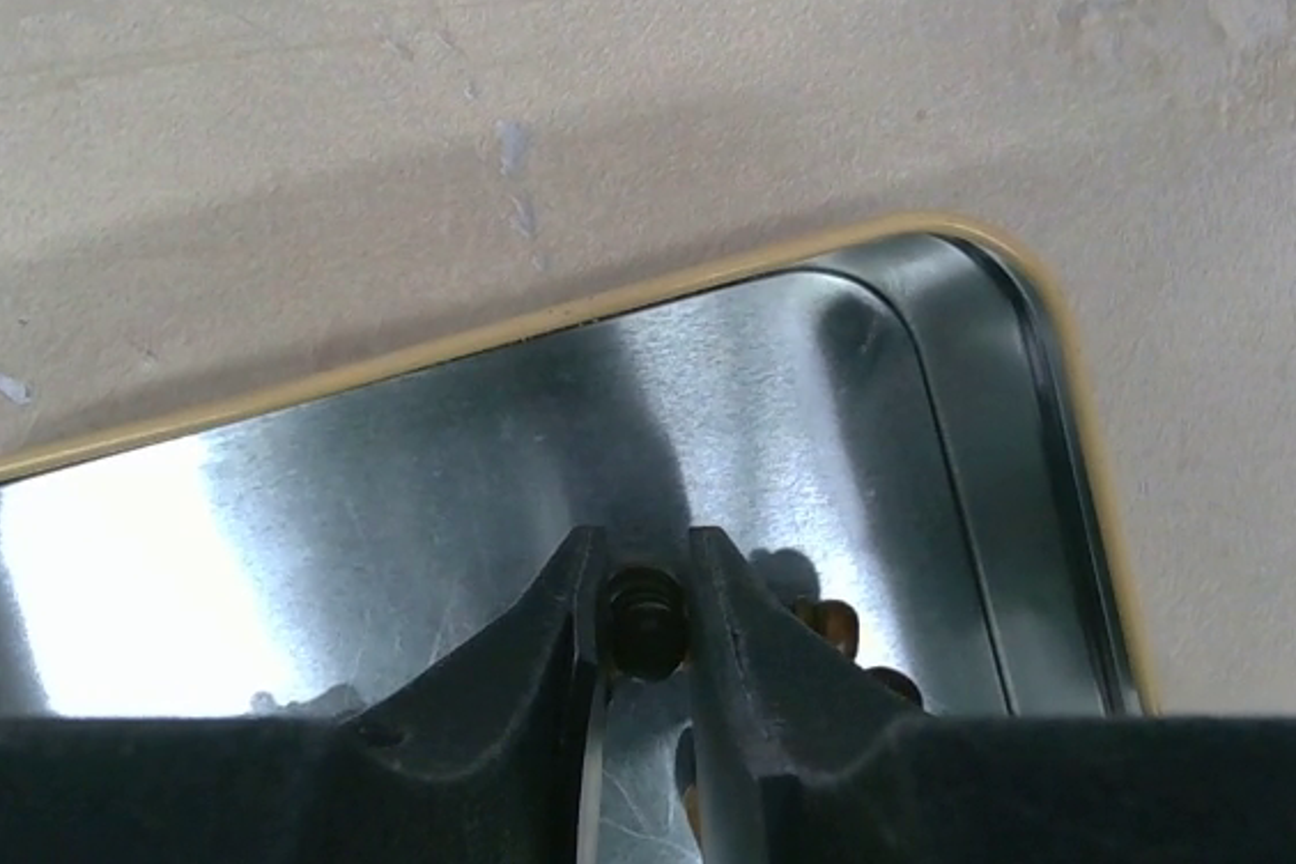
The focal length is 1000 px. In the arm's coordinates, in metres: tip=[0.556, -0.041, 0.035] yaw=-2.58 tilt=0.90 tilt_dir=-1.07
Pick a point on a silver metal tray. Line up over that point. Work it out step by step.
Silver metal tray: pixel (228, 571)
Spot straight below the gripper: (646, 545)
Offset right in the picture ≈ -0.067 m
Offset up in the picture ≈ -0.006 m
Picture right, in the arm's axes = (cos(yaw), sin(yaw)) = (cos(-2.58), sin(-2.58)) = (-0.846, -0.533)
Picture up, in the arm's axes = (-sin(yaw), cos(yaw)) = (0.533, -0.846)
Move = offset right × picture right + offset up × picture up = -0.067 × (-0.846, -0.533) + (-0.006) × (0.533, -0.846) = (0.053, 0.041) m
Target = tip + move = (0.556, -0.041) + (0.053, 0.041) = (0.609, 0.000) m
Length of the move = √(0.053² + 0.041²) = 0.067 m
Lined up already (within 0.02 m)? 0.067 ≥ 0.02, so no
